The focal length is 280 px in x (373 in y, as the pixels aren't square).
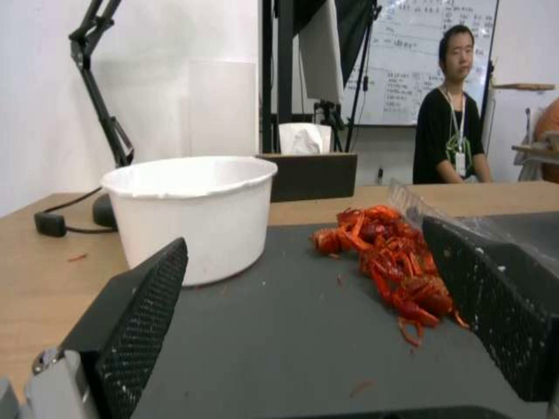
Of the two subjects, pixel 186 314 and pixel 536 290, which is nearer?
pixel 536 290

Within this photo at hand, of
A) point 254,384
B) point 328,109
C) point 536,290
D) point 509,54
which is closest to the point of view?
point 536,290

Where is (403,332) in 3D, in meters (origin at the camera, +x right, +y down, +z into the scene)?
(0.121, 0.087, 0.272)

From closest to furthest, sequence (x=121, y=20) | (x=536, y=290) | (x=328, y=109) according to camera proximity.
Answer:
(x=536, y=290) < (x=121, y=20) < (x=328, y=109)

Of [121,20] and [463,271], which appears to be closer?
[463,271]

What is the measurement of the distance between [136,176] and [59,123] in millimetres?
374

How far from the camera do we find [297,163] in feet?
2.080

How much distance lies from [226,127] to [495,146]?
3.080m

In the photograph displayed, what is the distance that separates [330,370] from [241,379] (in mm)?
73

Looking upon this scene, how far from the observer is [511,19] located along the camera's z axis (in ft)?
8.440

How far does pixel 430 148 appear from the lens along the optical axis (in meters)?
1.876

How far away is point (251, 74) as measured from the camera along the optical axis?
64.2 cm

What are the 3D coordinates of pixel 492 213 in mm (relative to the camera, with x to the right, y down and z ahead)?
(451, 2, 594)

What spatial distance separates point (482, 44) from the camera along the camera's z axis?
2.530 meters

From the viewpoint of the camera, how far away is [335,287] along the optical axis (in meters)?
0.341

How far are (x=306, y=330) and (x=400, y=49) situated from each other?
2652 millimetres

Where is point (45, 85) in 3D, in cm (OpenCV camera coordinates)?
(-51.8, -21.1, 62.1)

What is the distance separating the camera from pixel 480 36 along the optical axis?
2513mm

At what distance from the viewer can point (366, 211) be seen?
1.522ft

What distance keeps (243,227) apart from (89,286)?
0.641 feet

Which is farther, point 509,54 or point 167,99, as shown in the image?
point 509,54

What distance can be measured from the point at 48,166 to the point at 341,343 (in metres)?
0.737

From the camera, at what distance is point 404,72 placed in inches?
97.79
